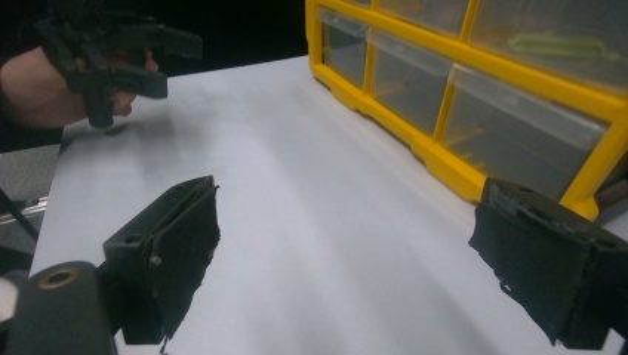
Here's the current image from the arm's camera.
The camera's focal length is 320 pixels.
please estimate depth for the point at 267,70
Answer in a sentence.
The estimated depth of the point at 267,70 from the camera is 52.6 centimetres.
distance from camera to the point at 399,107? Answer in a sentence.
Along the camera's viewing axis, the point at 399,107 is 35.2 centimetres out.
How far is the point at 283,120 from where the picture was taken? Answer in a sentence.
In this image, the depth of the point at 283,120 is roughly 40.2 centimetres.
Which one's nearer, the point at 187,240 or the point at 157,141? Answer in a sentence.
Comparing the point at 187,240 and the point at 157,141, the smaller distance from the camera belongs to the point at 187,240.
Work out how far the point at 397,164 is from the camera's viewpoint. Answer in a sentence.
The point at 397,164 appears at a camera distance of 32.9 centimetres.
